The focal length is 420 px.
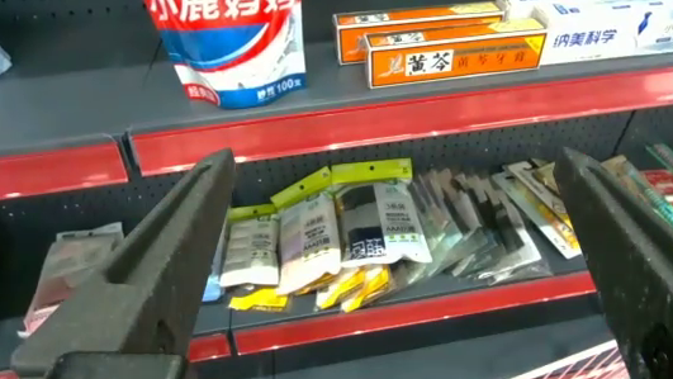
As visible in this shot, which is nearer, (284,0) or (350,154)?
(284,0)

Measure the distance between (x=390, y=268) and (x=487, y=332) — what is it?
0.476 m

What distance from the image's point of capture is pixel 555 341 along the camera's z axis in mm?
1008

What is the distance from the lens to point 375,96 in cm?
41.5

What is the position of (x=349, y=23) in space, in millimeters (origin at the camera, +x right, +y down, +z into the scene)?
(13, -175, 441)

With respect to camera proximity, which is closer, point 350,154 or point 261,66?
point 261,66

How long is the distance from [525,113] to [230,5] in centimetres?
30.4

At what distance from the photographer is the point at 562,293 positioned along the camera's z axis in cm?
71.4

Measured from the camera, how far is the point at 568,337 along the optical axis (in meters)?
1.013

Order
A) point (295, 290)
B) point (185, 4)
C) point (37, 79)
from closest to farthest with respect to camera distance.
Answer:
point (185, 4) → point (37, 79) → point (295, 290)

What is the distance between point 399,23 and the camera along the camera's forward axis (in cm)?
44.2

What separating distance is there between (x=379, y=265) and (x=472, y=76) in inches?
13.99

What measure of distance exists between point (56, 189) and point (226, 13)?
235 mm

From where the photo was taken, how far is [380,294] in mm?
694

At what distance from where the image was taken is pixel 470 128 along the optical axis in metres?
0.422

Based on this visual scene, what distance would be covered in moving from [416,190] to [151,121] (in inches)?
20.08

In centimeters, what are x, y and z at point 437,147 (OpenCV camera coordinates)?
(20.6, -8.5, 85.5)

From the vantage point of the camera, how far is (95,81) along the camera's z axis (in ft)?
1.612

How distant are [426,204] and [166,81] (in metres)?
0.488

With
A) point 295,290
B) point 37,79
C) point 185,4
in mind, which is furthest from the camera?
point 295,290

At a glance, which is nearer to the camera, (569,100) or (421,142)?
(569,100)

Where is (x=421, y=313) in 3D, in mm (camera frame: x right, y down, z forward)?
(141, 208, 710)

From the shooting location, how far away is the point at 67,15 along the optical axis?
1.981 feet
